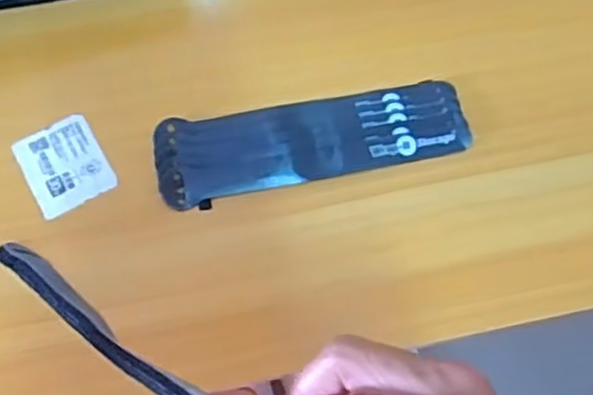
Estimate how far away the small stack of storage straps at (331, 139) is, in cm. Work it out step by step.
Endpoints: (156, 167), (468, 123)
True span ~ 20.4 cm
Span in pixels = sqrt((468 - 156)**2 + (167 - 123)**2) = 315 px
Focal length ~ 730 px
Distance from the camera = focal length * true span / span in pixels = 730 * 20.4 / 315 = 47.3 cm
